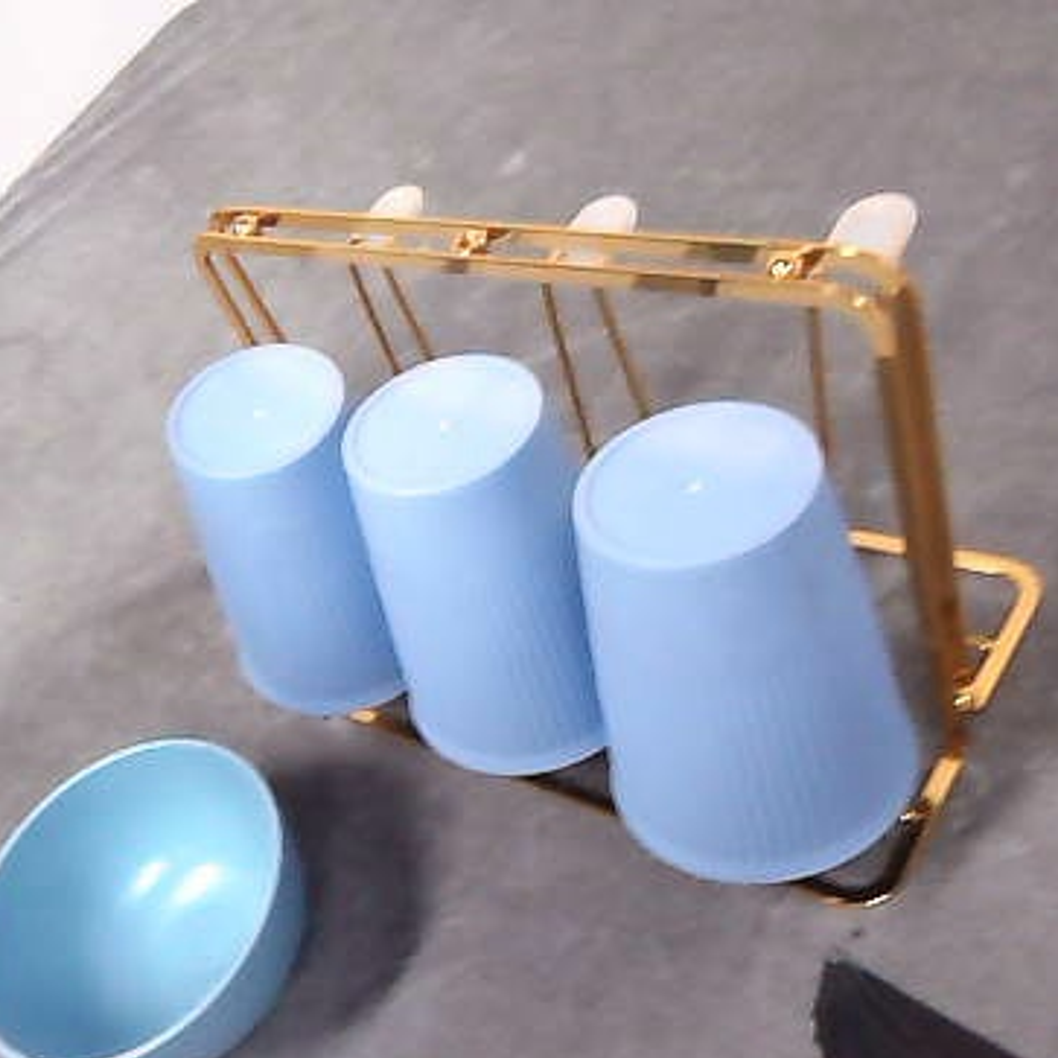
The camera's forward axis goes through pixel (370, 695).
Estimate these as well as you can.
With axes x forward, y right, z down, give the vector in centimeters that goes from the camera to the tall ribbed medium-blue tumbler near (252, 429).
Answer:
(38.7, -3.5, -7.8)
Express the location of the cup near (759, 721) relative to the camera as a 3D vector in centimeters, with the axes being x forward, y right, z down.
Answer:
(30.9, 9.1, 0.6)
